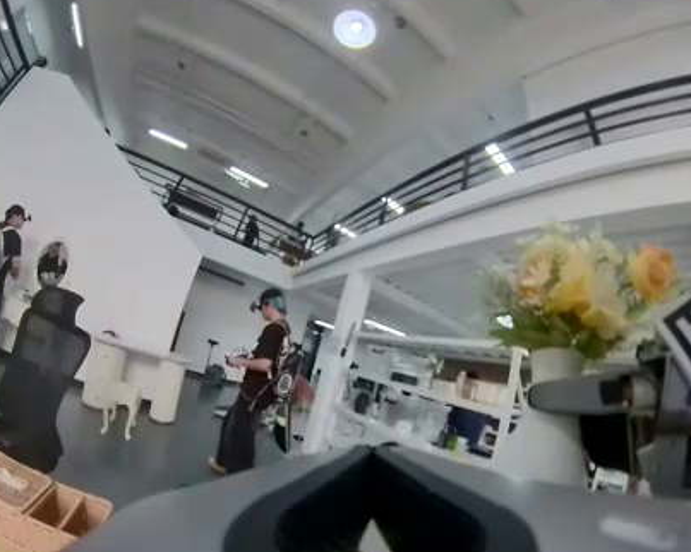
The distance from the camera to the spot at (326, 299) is 5.91 metres.
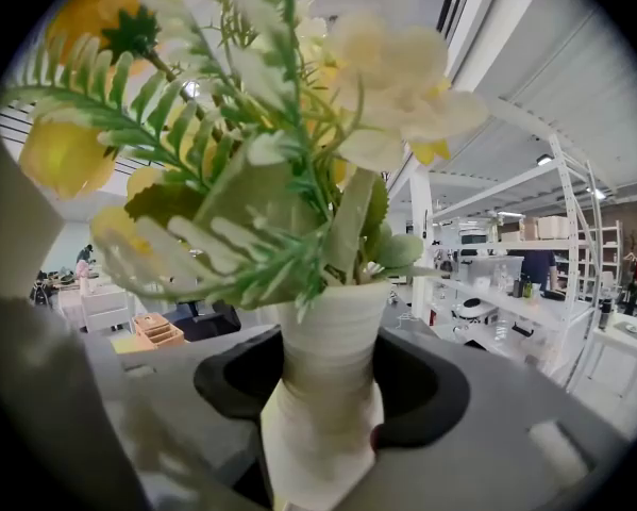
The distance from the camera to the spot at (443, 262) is 1.68 metres.
